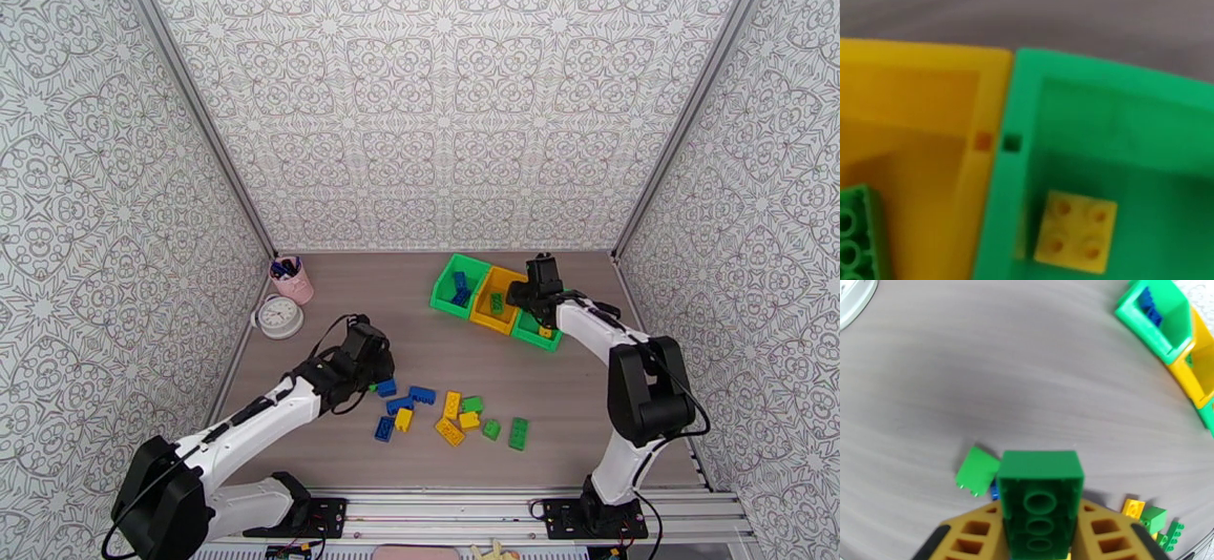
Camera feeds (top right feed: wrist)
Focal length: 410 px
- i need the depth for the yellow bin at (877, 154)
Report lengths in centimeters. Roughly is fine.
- 22 cm.
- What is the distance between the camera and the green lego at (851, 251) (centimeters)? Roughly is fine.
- 19 cm.
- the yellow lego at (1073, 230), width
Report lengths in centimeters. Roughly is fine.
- 3 cm.
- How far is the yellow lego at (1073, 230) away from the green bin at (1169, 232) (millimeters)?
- 53 mm.
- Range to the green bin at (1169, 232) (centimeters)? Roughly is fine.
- 18 cm.
